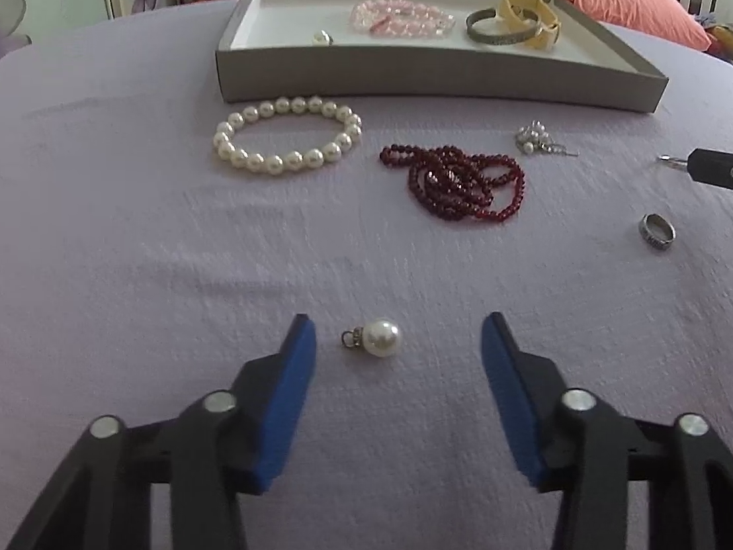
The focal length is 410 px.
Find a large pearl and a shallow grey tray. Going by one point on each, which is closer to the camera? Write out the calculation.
Large pearl: at (381, 337), depth ≈ 12.8 cm
Shallow grey tray: at (267, 53), depth ≈ 20.1 cm
Depths: 12.8 < 20.1
Closer: large pearl
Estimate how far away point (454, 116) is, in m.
0.233
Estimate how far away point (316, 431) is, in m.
0.113
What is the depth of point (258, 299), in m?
0.141
